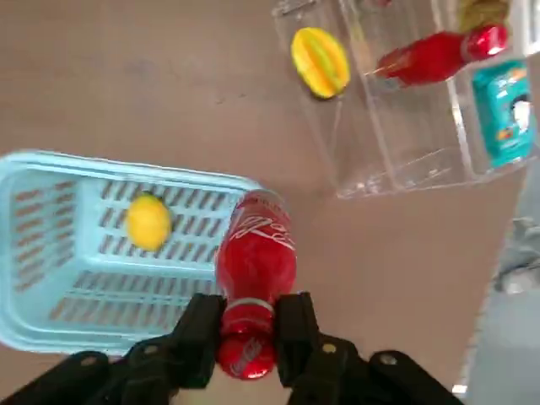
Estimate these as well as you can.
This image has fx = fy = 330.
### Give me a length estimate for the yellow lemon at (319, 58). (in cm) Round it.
10 centimeters.

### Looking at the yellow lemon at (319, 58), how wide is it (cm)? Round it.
About 7 centimeters.

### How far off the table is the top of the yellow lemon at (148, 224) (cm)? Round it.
Its top is 6 centimeters up.

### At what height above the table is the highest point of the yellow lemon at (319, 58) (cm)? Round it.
It reaches 7 centimeters.

